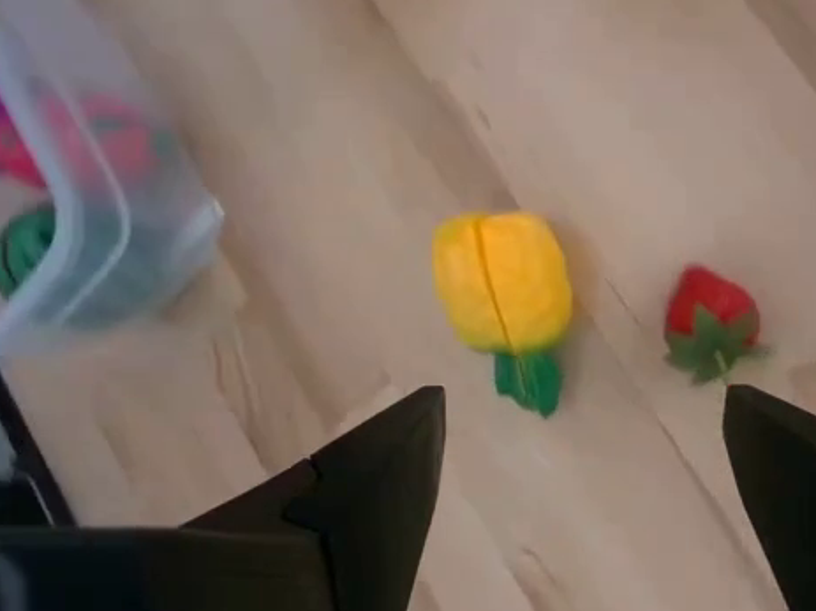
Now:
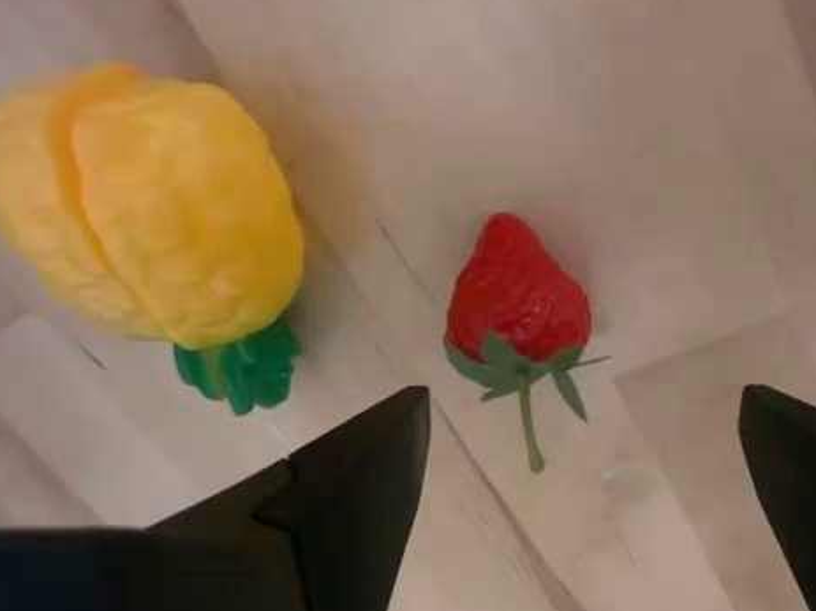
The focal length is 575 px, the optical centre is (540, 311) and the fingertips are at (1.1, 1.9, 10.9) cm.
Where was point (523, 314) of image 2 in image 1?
[715, 298]
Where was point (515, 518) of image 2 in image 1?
[724, 516]
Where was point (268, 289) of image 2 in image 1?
[557, 311]
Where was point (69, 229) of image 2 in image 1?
[477, 272]
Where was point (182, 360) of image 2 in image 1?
[502, 369]
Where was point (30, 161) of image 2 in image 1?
[465, 244]
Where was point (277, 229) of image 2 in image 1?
[561, 281]
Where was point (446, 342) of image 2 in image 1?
[667, 332]
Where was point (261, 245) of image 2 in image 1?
[555, 286]
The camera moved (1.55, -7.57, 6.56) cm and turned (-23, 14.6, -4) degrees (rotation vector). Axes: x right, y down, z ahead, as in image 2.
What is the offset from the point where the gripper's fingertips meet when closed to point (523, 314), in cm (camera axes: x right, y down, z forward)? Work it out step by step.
Same point in image 1: (715, 298)
Lens distortion: small
Without the rotation = (715, 298) rotated by (23, -14.6, 4) degrees = (579, 65)
Shift in y = 65 − 314 = -249 px
Pixels from centre = 65 − 311 = -246 px
Depth = (focal length × move down − pixels from centre × move ahead) / shift = (575 × (-7.57) − (-246) × 6.56) / (-249) = (-4352.75 − (-1613.76)) / (-249) = -2738.99 / (-249) = 11.0 cm
Right of the camera = (x − centre x) × depth / focal length = (523 − 540) × 11.0 / 575 = -0.3 cm
Down from the camera = (y − centre y) × depth / focal length = (314 − 311) × 11.0 / 575 = 0.1 cm
From the fingertips = (right, down, depth) − fingertips = (-0.3, 0.1, 11.0) − (1.1, 1.9, 10.9) = (-1.4, -1.8, 0.1) cm
If I closed now, would that point be between the fingertips? maybe
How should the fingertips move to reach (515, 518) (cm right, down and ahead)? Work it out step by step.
Same point in image 1: (724, 516)
Lens distortion: small
Without the rotation = (724, 516) rotated by (23, -14.6, 4) degrees = (559, 279)
Shift in y = 279 − 518 = -239 px
Pixels from centre = 279 − 311 = -32 px
Depth = (focal length × move down − pixels from centre × move ahead) / shift = (575 × (-7.57) − (-32) × 6.56) / (-239) = (-4352.75 − (-209.92)) / (-239) = -4142.83 / (-239) = 17.3 cm
Right of the camera = (x − centre x) × depth / focal length = (515 − 540) × 17.3 / 575 = -0.8 cm
Down from the camera = (y − centre y) × depth / focal length = (518 − 311) × 17.3 / 575 = 6.2 cm
From the fingertips = (right, down, depth) − fingertips = (-0.8, 6.2, 17.3) − (1.1, 1.9, 10.9) = (-1.9, 4.3, 6.4) cm
If I closed now, would that point be between the fingertips? no
